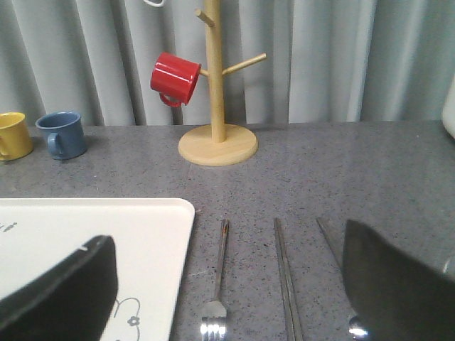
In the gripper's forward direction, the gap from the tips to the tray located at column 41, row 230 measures 30.6 centimetres.
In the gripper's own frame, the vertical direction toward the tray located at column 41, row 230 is down.
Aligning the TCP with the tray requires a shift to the left.
